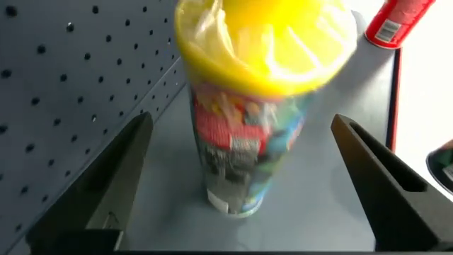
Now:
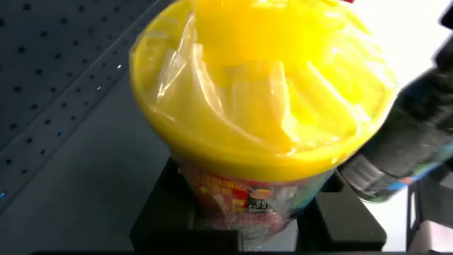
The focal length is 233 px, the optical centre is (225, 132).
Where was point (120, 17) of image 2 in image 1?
hidden
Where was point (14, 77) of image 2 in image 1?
[113, 85]
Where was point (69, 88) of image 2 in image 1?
[148, 94]
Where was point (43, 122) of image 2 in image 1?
[127, 125]
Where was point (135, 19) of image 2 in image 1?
hidden
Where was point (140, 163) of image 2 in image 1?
hidden
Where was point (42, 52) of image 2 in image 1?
[134, 63]
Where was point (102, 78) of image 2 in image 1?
[171, 86]
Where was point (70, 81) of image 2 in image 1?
[149, 88]
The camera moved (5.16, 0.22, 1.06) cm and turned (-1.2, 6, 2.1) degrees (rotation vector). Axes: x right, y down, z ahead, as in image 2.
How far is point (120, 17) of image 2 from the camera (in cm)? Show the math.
In image 1: hidden, so can't triangulate
Estimated depth ~ 31.8 cm
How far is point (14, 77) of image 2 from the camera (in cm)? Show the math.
In image 1: (113, 85)
Lens distortion: small
Corrected for the turn = (113, 85) rotated by (1.2, -6, -2.1) degrees = (79, 82)
Disparity in x = 79 - 14 = 65 px
Pixels from centre = 79 - 225 = -146 px
Depth = (focal length * move right - pixels from centre * move ahead) / disparity = (233 * 5.16 - (-146) * 1.06) / 65 = (1202.28 - (-154.76)) / 65 = 1357.04 / 65 = 20.9 cm
